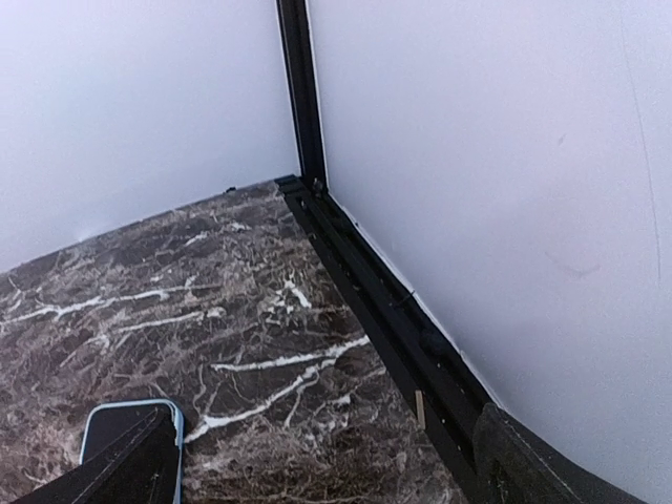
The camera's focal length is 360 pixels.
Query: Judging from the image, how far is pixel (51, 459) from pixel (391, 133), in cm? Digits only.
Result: 38.3
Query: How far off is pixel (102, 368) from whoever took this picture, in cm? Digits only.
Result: 25.1
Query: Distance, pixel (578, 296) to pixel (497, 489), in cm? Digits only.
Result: 12.1
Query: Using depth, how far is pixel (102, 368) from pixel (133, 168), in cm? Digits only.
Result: 28.5
